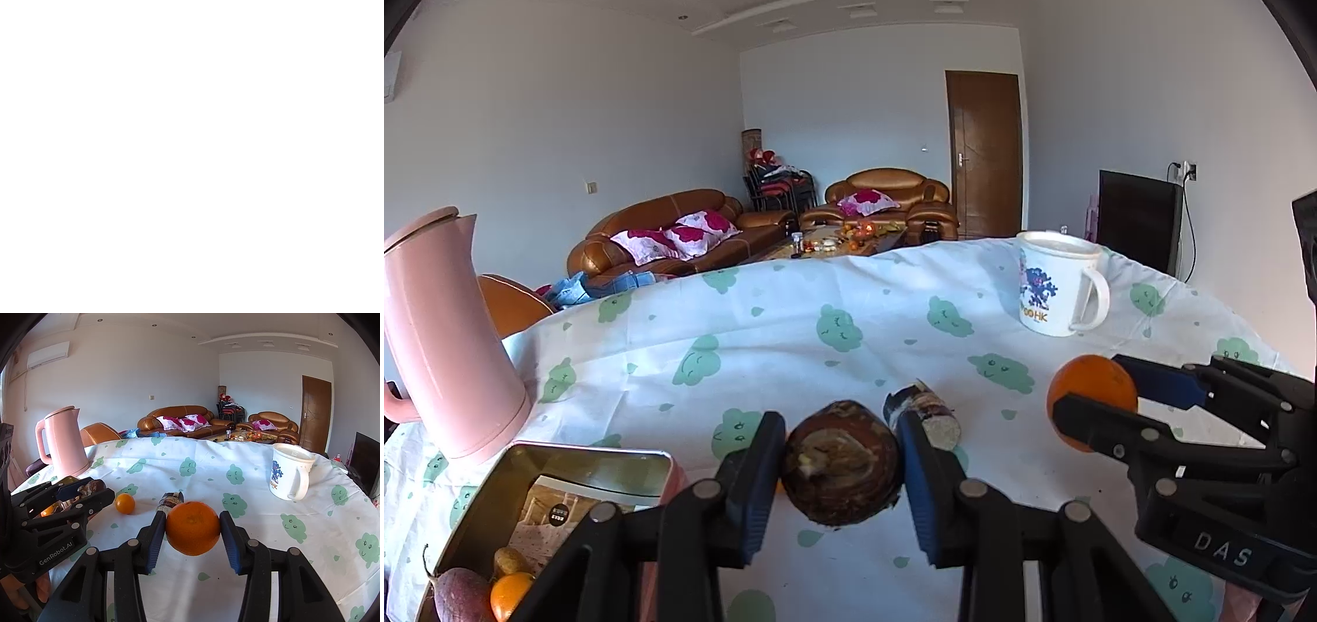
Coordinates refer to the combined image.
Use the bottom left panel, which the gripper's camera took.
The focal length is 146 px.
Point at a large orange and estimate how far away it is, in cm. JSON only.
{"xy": [193, 536], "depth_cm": 9.8}
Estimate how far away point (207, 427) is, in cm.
294.0
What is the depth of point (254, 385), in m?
3.244
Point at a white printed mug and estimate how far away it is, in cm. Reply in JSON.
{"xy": [291, 474], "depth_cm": 22.1}
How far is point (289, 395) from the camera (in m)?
2.747
